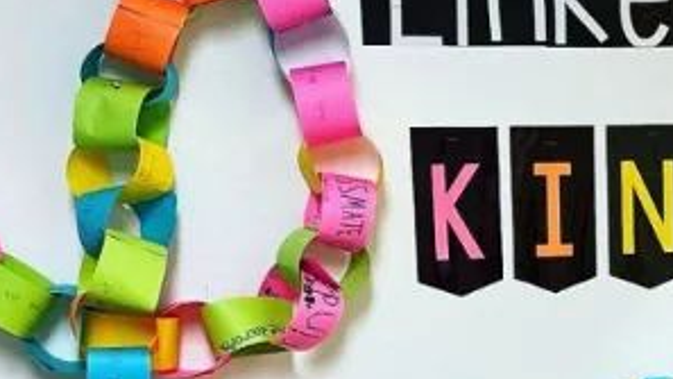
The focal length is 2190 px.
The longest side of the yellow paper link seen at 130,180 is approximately 0.10 m.
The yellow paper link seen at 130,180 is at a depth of 2.13 m.
